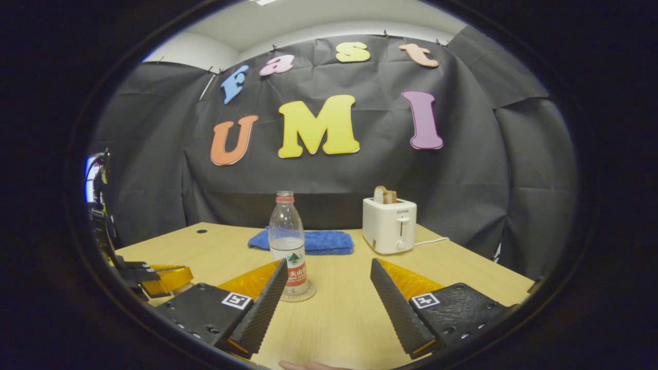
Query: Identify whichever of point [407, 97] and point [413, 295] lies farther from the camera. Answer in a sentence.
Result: Point [407, 97] is the more distant one.
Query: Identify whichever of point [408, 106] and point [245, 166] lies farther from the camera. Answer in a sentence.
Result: Point [245, 166] is the more distant one.
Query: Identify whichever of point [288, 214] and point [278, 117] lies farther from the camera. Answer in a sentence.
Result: Point [278, 117] is the more distant one.
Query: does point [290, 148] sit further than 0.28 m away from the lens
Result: Yes
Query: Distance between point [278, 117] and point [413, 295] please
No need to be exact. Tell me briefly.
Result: Approximately 0.84 m.
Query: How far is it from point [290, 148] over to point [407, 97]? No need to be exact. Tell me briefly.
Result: Approximately 0.56 m.
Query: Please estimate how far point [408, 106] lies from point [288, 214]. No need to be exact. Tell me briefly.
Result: ~0.64 m
